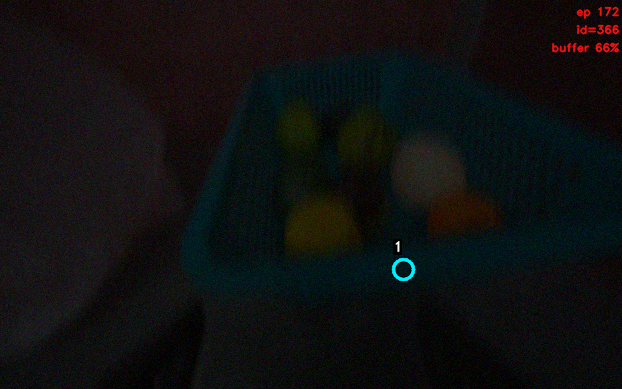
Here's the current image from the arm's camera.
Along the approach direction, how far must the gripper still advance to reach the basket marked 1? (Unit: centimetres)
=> 0.6 centimetres
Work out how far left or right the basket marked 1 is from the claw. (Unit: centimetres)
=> 4.2 centimetres right
